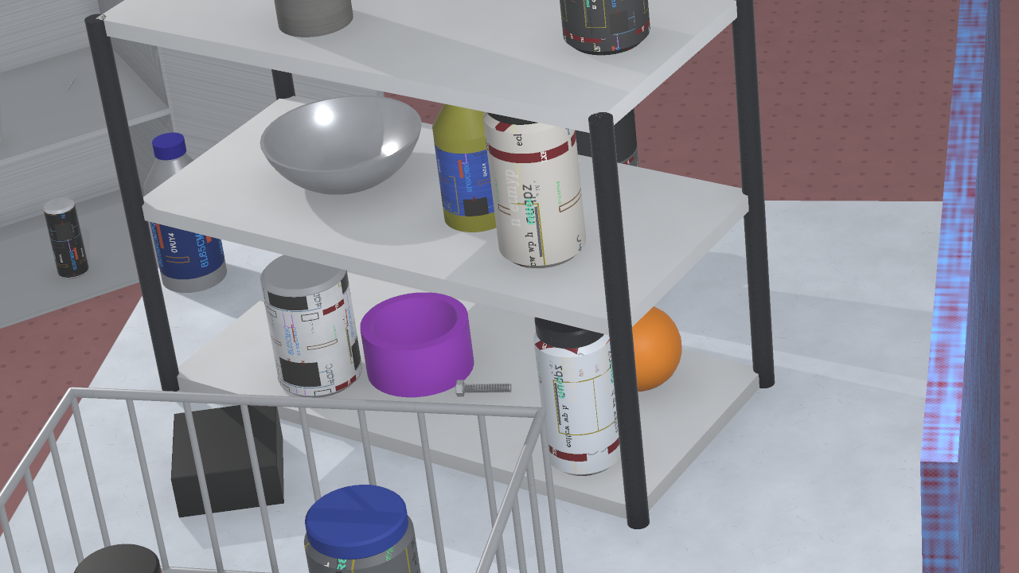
From the viewpoint of this photo, the box @ (x=227, y=459) is 2.0 metres away.
Measured from the camera, the jar @ (x=361, y=532) is 1.8 metres away.
The bolt @ (x=480, y=387) lies at roughly 2.1 metres from the camera.
The distance between the lens and pixel (x=57, y=235) is 4.2 metres.
The camera depth at pixel (x=378, y=489) is 1.8 metres.
Along the camera's viewing axis, pixel (x=597, y=474) is 2.0 metres out.
A straight line from the jar @ (x=361, y=532) to the bolt @ (x=480, y=387) would be 0.4 metres long.
The range from the camera to pixel (x=322, y=302) is 2.1 metres.
